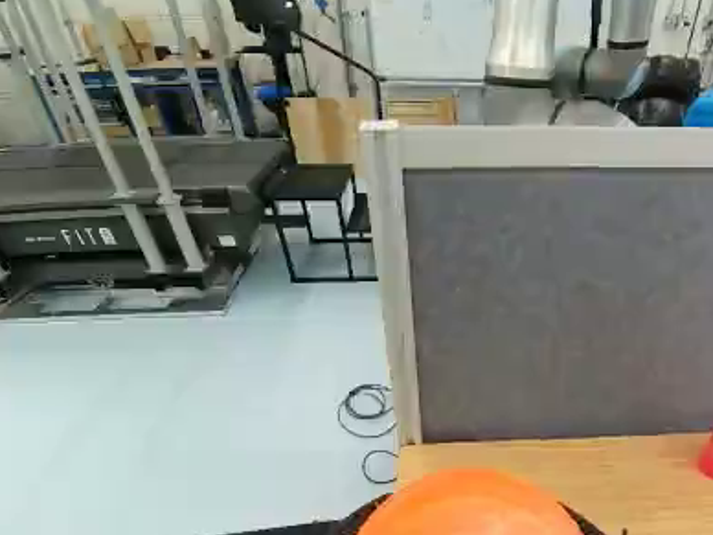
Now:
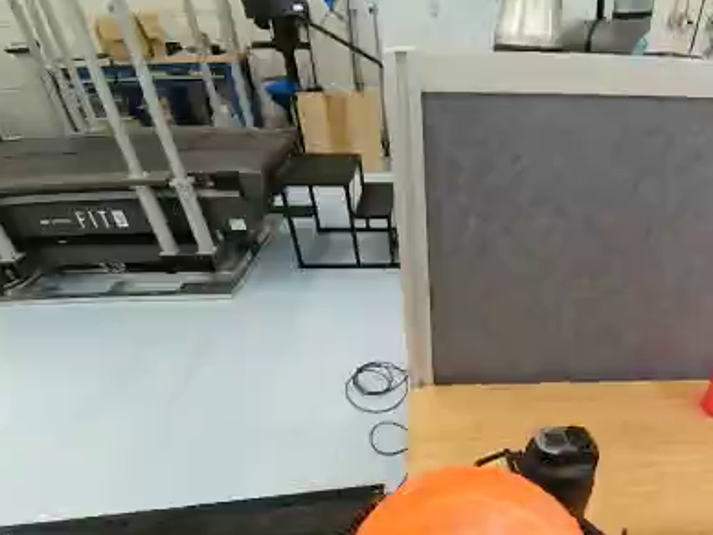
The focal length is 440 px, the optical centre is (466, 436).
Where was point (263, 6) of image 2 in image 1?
[254, 8]
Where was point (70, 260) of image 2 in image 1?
[57, 276]
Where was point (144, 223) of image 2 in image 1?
[131, 241]
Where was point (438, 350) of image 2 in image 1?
[425, 411]
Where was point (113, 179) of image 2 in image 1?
[98, 197]
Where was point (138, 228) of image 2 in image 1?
[126, 246]
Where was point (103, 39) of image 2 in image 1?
[90, 44]
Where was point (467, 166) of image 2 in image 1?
[453, 237]
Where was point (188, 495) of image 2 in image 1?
[177, 529]
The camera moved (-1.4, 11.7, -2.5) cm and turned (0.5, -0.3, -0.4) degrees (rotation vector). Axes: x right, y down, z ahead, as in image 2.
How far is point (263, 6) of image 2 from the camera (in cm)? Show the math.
Match in image 1: (254, 8)
Lens distortion: too large to triangulate
Depth by eye ≈ 364.8 cm
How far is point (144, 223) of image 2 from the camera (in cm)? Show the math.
Match in image 1: (131, 241)
Lens distortion: small
With the camera's turn undone = (131, 241) rotated by (-0.5, 0.3, 0.4) degrees = (137, 244)
Parallax in y = 244 - 223 = 21 px
Pixels from centre = 244 - 436 = -192 px
Depth = (focal length × move down - pixels from centre × move ahead) / parallax = (440 × 11.7 - (-192) × (-2.5)) / 21 = (5148 - 480) / 21 = 4668 / 21 = 222.3 cm
